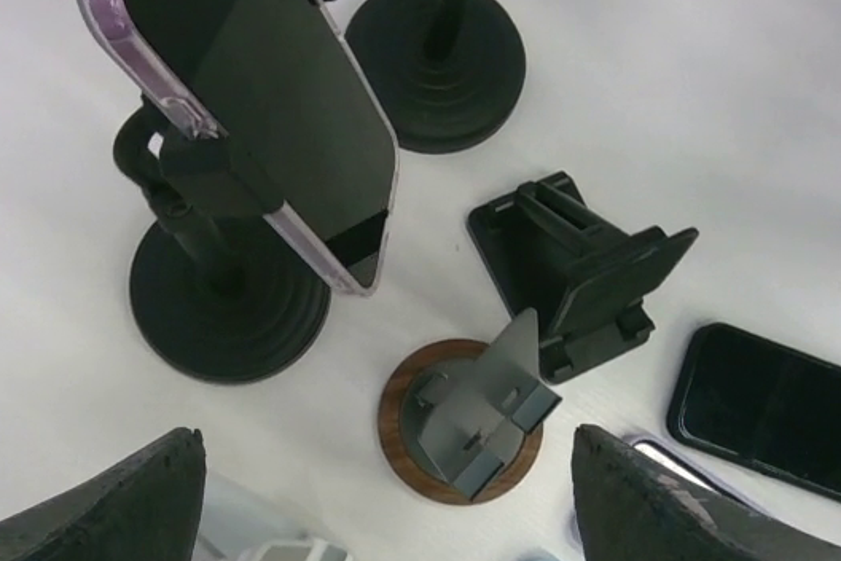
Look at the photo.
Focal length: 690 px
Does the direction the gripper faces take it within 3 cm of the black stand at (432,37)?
no
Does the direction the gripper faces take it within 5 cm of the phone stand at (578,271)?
no
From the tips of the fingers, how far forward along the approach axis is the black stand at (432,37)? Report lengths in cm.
30.4 cm
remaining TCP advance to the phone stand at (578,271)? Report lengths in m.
0.150 m
